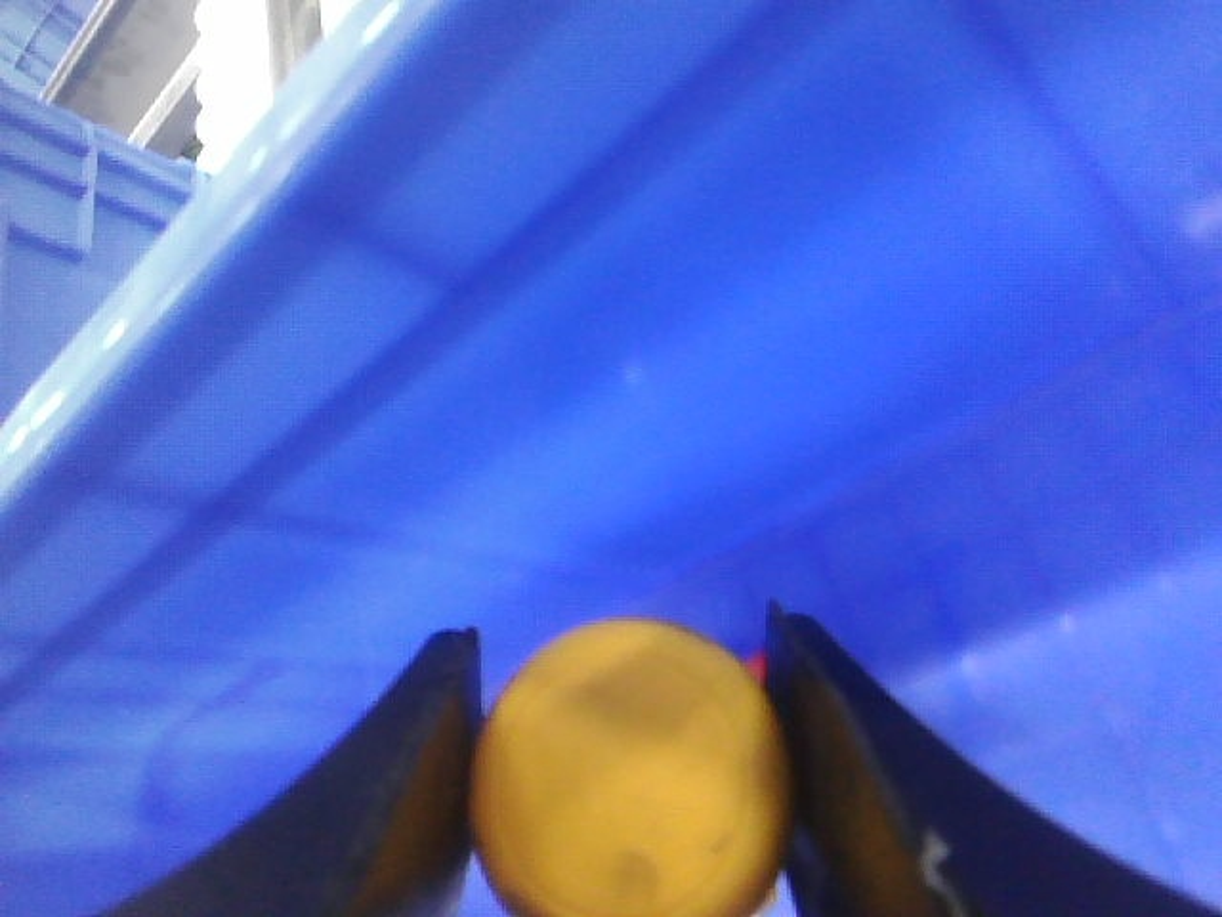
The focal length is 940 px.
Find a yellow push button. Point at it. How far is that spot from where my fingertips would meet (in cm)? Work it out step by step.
Where the fingertips would meet: pixel (629, 694), depth ≈ 11.7 cm
Yellow push button: pixel (631, 778), depth ≈ 9.2 cm
Forward = object depth − fingertip depth = 9.2 − 11.7 = -2.5 cm
Right of the fingertips ≈ 0.0 cm
Down from the fingertips ≈ 0.2 cm
Straight-line distance = √(forward² + right² + down²) = √((-2.5)² + 0.0² + 0.2²) = 2.5 cm
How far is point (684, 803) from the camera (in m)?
0.092
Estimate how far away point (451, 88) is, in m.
0.110
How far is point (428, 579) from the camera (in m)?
0.219
